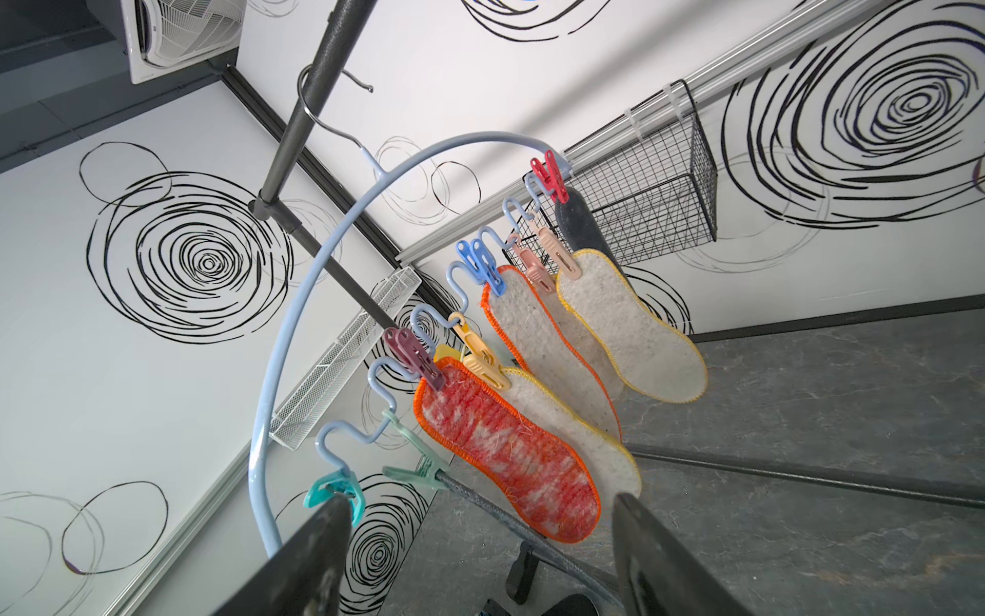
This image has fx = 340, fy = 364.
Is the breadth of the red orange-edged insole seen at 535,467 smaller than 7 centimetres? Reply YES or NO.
YES
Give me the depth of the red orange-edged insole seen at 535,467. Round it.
Depth: 26 centimetres.
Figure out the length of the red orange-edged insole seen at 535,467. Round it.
Estimated 15 centimetres.
